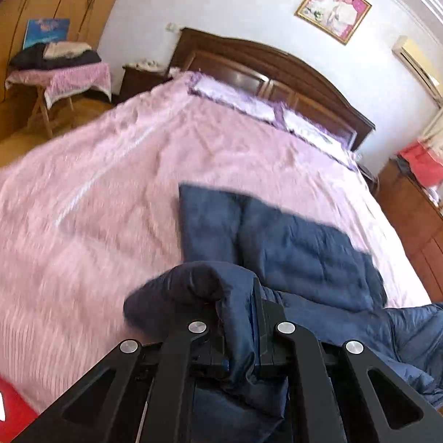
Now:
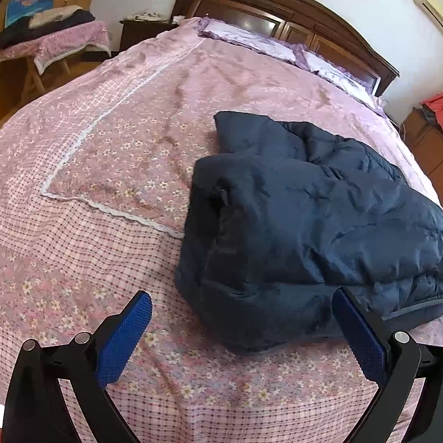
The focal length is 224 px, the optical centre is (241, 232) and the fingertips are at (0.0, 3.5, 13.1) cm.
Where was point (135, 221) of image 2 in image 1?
[116, 255]
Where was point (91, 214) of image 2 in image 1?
[88, 246]
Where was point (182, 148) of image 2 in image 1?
[153, 210]
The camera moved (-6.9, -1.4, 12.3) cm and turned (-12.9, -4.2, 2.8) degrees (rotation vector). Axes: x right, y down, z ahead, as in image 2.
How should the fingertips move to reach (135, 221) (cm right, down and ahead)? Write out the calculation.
Match in image 1: (116, 255)
Lens distortion: too large to triangulate
Depth ≈ 21.5 cm
Right of the camera ≈ -11.1 cm
Down from the camera ≈ -1.1 cm
Offset = (right, down, depth) - fingertips = (-11.1, -1.1, 21.5) - (0.0, 3.5, 13.1) = (-11.1, -4.6, 8.4) cm
Would the fingertips close on that exact spot? no
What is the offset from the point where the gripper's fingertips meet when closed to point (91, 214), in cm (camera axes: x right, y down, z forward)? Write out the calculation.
Match in image 1: (88, 246)
Lens distortion: too large to triangulate
Depth ≈ 20.1 cm
Right of the camera ≈ -16.2 cm
Down from the camera ≈ -2.0 cm
Offset = (right, down, depth) - fingertips = (-16.2, -2.0, 20.1) - (0.0, 3.5, 13.1) = (-16.2, -5.5, 7.0) cm
Would the fingertips close on that exact spot? no
